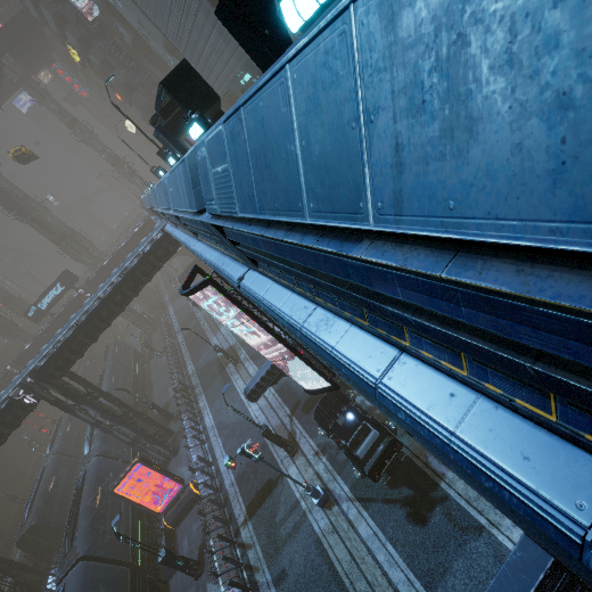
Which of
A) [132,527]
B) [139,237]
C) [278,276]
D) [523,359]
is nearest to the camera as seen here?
[523,359]

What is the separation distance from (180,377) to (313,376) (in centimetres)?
1827

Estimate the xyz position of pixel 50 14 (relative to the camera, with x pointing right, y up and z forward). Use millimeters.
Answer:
(-26438, 30394, 36251)

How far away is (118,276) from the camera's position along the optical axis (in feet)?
73.2

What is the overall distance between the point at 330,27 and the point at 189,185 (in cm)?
509

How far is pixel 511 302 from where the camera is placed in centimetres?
129

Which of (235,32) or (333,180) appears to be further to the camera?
(235,32)

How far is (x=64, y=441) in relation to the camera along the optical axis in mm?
36612

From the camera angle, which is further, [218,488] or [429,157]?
[218,488]

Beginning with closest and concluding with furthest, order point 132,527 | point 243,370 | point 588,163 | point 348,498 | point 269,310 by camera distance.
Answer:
point 588,163
point 269,310
point 348,498
point 132,527
point 243,370

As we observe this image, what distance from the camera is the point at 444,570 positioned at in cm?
1258

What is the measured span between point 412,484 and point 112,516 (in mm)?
20517

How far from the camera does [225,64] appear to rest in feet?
77.2

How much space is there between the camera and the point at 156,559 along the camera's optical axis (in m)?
22.2

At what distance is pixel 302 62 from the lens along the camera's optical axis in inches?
70.1

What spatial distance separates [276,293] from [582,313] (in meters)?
4.42

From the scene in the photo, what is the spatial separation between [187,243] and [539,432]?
42.4ft

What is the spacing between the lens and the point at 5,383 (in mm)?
47970

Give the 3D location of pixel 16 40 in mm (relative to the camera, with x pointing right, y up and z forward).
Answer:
(-35707, 32697, 43055)

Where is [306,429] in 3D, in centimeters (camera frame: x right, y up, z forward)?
(54, -726, 2065)

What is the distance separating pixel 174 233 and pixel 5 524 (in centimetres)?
5042

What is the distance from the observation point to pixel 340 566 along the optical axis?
14.9 m

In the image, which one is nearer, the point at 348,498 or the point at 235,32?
the point at 235,32
